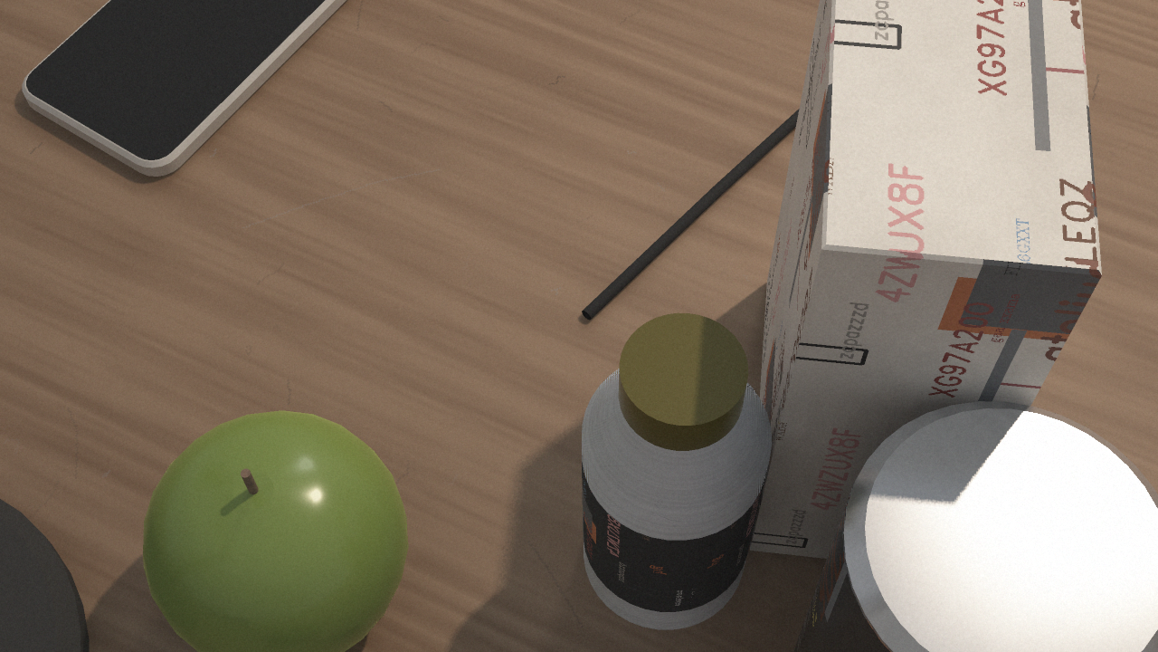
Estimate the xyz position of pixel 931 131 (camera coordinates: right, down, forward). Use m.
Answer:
(0.075, -0.041, 0.312)

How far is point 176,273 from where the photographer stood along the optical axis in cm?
48.8

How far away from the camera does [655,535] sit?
0.365 metres

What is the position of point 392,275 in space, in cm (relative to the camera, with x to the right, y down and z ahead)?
(-6.2, -1.7, 48.7)

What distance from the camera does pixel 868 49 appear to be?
32.4 cm

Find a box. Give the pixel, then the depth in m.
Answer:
(920,235), 0.298 m

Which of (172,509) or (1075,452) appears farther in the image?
(172,509)

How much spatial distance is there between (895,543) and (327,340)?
0.221 metres

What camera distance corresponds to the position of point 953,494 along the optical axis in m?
0.324

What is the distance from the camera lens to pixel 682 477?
34.9 centimetres

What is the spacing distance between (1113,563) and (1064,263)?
70 mm

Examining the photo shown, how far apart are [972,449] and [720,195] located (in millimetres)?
189

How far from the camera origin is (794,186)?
395 millimetres

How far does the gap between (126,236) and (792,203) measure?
0.233 m

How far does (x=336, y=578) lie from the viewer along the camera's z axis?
37.5 centimetres

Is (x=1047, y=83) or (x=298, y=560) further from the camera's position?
(x=298, y=560)

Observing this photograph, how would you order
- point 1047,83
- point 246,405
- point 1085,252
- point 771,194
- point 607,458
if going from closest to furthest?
point 1085,252 < point 1047,83 < point 607,458 < point 246,405 < point 771,194

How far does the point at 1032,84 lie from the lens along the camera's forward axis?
31.8 centimetres
